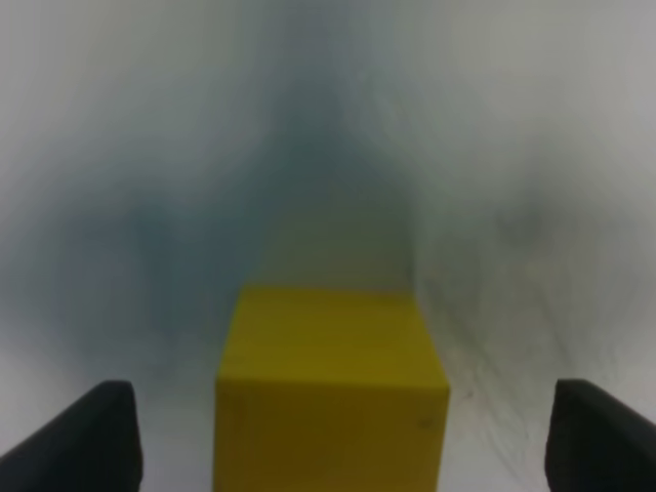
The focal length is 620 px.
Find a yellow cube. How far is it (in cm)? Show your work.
Pixel: (333, 386)
Edges: (216, 390), (448, 390)
Size in pixels = 448 - 216 = 232 px
Real size ≈ 4.0 cm
Depth = focal length × real size / size in pixels = 620 × 4.0 / 232 = 10.7 cm
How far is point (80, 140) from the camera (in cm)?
13.5
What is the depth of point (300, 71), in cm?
13.2
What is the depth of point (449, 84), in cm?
13.4
